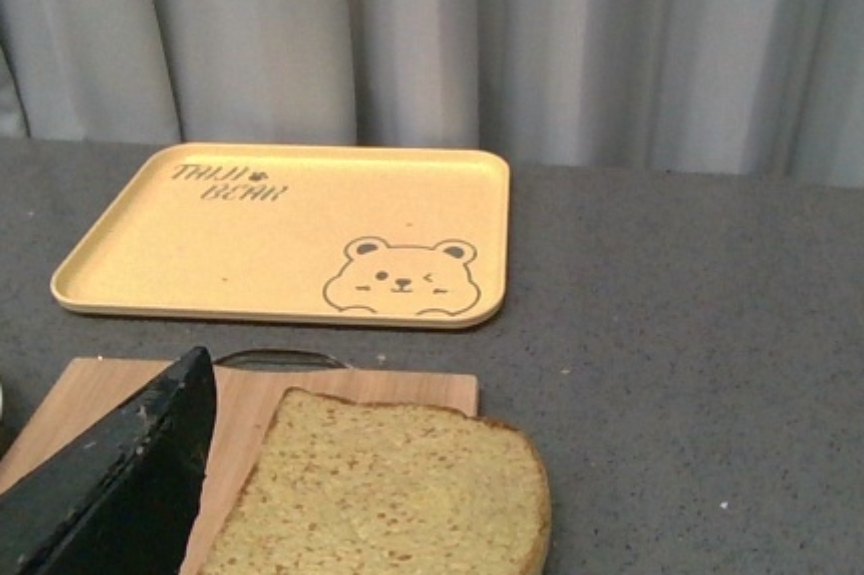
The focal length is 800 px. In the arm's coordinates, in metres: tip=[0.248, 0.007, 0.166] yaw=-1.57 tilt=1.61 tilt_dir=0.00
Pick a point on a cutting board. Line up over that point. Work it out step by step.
Cutting board: pixel (93, 385)
Going straight down, the gripper lands: below the image
Offset right in the image ≈ -0.225 m
Offset up in the image ≈ 0.270 m
Image right, in the arm's axes = (cos(yaw), sin(yaw)) = (cos(-1.57), sin(-1.57)) = (0.001, -1.000)
Image up, in the arm's axes = (-sin(yaw), cos(yaw)) = (1.000, 0.001)
Move = offset right · image right + offset up · image up = -0.225 · (0.001, -1.000) + 0.270 · (1.000, 0.001) = (0.270, 0.225) m
New position = tip + move = (0.248, 0.007) + (0.270, 0.225) = (0.518, 0.232) m
Length of the move = √(0.270² + 0.225²) = 0.351 m
Lined up to begin with (within 0.02 m)? 0.351 ≥ 0.02, so no
